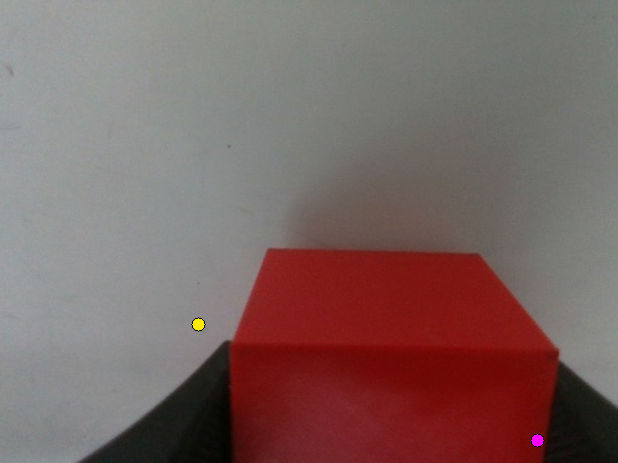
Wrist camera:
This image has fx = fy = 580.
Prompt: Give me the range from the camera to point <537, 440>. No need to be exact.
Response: approx. 10 cm

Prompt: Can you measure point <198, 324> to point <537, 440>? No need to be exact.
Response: approx. 9 cm

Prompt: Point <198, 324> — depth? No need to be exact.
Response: approx. 15 cm

